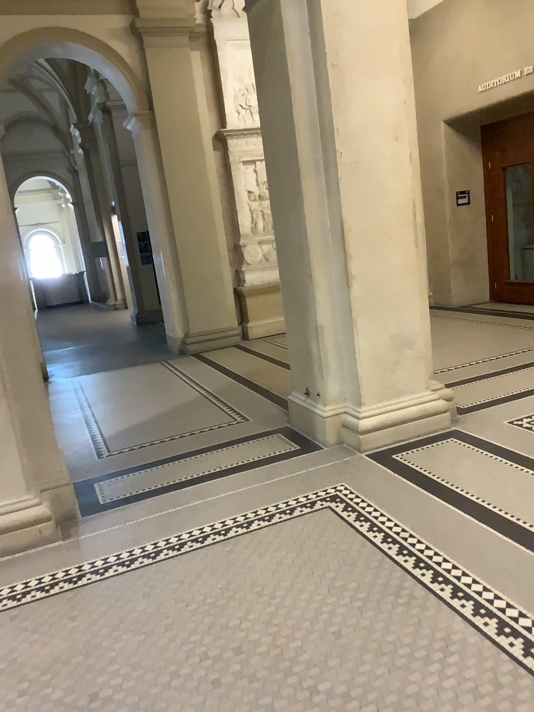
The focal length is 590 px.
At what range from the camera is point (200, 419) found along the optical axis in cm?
490

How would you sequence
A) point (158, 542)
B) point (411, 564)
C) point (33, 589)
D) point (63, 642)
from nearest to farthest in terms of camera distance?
point (63, 642) < point (411, 564) < point (33, 589) < point (158, 542)

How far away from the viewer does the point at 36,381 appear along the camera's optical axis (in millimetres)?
3342

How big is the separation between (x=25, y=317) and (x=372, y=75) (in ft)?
8.21

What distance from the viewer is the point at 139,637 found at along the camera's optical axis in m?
2.31

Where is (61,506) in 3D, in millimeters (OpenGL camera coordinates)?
(-1156, -893, -3346)

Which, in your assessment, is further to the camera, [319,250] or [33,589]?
[319,250]

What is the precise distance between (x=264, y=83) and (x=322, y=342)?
171cm

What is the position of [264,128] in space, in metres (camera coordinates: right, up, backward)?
(-0.01, 1.46, -3.94)

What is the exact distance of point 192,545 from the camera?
2945 millimetres

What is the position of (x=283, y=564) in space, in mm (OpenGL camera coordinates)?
(81, -980, -2682)

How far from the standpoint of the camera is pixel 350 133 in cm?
362

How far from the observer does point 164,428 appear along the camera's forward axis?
479 centimetres

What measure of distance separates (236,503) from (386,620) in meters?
1.30

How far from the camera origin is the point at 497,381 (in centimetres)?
484

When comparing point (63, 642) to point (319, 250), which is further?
point (319, 250)

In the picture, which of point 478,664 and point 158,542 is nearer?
point 478,664

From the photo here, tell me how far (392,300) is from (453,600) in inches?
81.6

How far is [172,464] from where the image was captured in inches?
160

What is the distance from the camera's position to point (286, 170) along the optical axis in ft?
12.8

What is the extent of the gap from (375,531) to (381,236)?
6.12 ft

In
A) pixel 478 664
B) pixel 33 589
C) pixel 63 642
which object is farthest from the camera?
pixel 33 589

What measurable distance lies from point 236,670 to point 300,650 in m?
0.24
